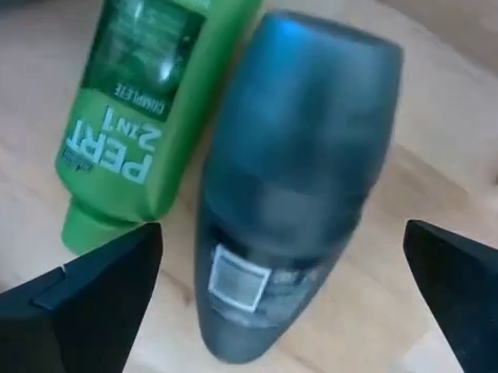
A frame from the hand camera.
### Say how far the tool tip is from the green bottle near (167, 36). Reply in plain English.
About 6.9 centimetres.

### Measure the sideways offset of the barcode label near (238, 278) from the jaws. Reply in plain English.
Close to 1.6 centimetres left.

